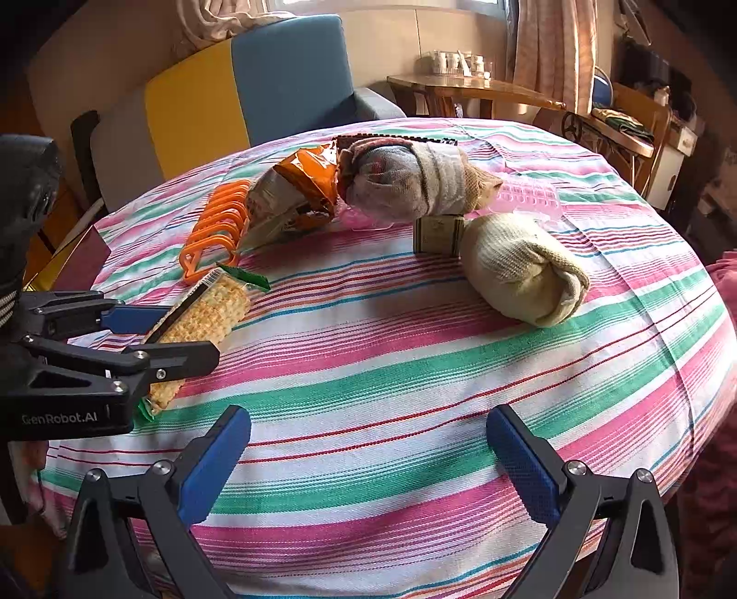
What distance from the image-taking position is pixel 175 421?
0.12 metres

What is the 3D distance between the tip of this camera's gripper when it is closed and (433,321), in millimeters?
51

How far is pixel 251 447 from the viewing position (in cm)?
11.0

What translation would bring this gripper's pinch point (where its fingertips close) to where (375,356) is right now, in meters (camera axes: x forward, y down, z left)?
(0.003, -0.021, -0.002)

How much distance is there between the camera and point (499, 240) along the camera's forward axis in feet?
0.40

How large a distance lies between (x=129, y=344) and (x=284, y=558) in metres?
0.18

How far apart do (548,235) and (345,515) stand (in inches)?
6.38

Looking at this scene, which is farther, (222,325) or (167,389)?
(222,325)

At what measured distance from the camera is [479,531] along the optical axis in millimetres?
81

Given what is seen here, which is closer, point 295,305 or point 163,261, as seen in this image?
point 295,305

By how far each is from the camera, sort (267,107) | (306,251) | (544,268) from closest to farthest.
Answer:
(544,268), (306,251), (267,107)

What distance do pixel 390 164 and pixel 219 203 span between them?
18.0 cm

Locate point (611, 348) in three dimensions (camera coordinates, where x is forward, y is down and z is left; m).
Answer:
(0.115, 0.014, -0.137)

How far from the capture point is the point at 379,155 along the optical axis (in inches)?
4.97

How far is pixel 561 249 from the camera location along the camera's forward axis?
112mm

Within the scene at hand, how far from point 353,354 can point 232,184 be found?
0.762 ft

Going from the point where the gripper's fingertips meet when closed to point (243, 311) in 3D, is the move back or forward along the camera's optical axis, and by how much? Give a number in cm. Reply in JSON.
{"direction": "forward", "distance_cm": 2.4}

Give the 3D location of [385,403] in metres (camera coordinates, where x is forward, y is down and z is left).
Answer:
(0.118, 0.034, -0.008)

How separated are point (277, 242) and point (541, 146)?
1.291 feet

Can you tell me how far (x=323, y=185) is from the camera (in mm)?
154

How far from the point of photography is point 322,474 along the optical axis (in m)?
0.10

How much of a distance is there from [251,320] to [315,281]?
1.77 inches

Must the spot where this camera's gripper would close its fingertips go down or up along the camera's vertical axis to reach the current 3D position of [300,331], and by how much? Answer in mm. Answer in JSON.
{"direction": "up", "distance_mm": 33}

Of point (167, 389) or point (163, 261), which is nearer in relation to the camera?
point (167, 389)

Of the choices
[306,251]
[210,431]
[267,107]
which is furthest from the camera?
[267,107]

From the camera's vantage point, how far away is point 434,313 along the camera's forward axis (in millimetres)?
144

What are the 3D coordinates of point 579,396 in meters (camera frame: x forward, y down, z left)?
(0.105, 0.034, -0.101)
